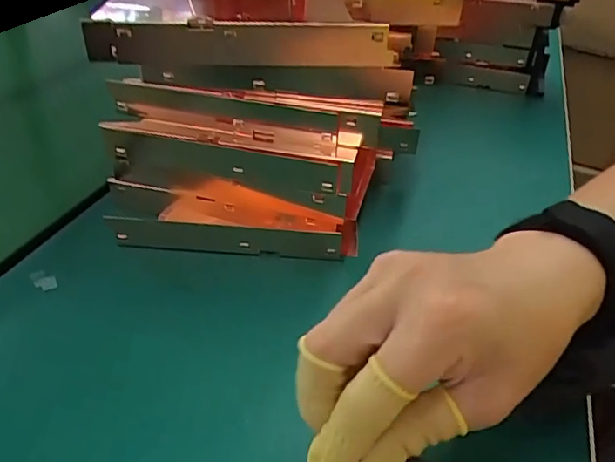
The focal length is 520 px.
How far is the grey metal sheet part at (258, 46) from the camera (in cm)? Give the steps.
Edges: (84, 42), (388, 46)
Physical size ≈ 17.1 cm
Apparent size = √((388 − 84)² + (46 − 42)²) = 304 px
Distance from the camera = focal length × physical size / apparent size = 520 × 17.1 / 304 = 29.2 cm
